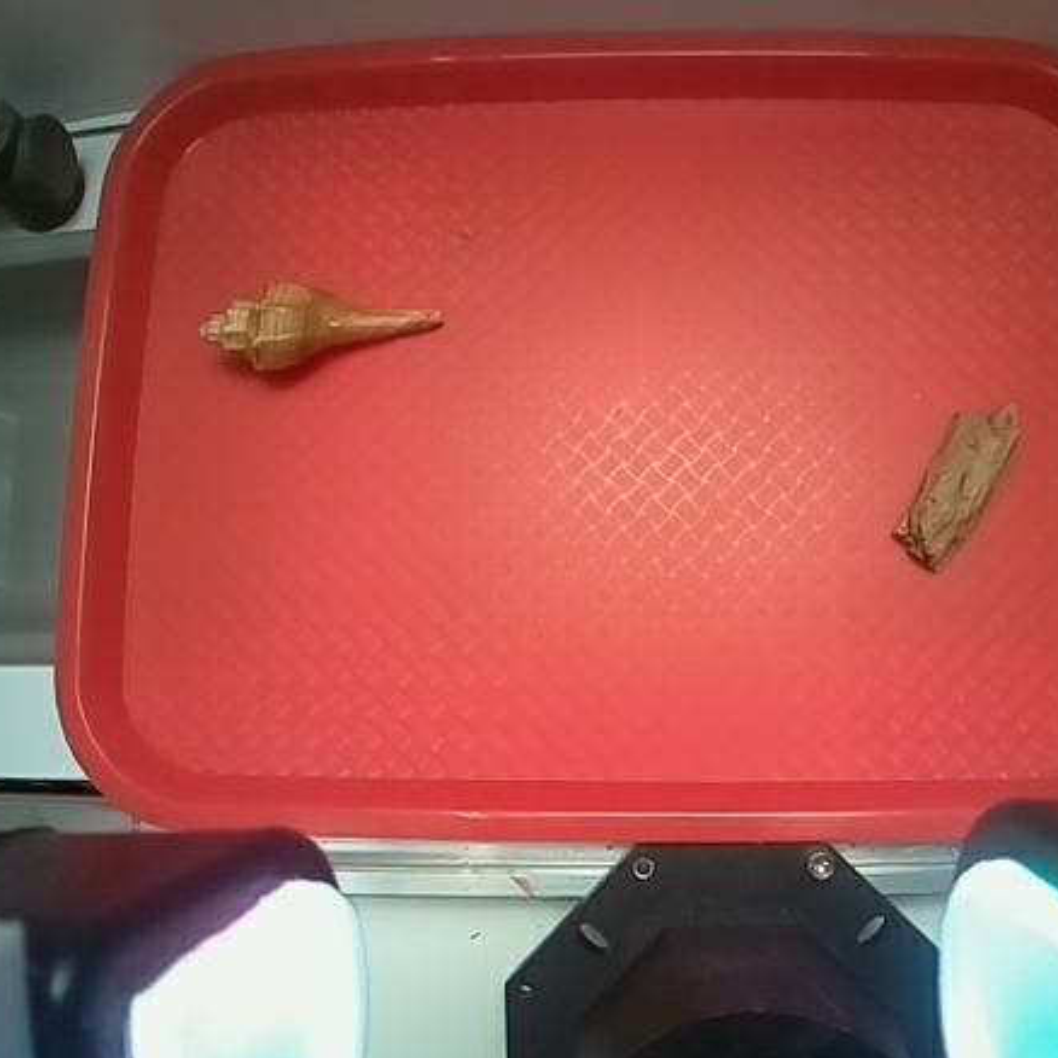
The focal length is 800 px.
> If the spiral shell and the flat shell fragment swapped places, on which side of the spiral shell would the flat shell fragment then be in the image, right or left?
left
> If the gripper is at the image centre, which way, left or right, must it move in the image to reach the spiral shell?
left
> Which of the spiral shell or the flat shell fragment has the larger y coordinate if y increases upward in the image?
the spiral shell
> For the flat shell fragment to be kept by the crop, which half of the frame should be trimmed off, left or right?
left
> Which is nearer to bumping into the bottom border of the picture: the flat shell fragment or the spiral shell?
the flat shell fragment
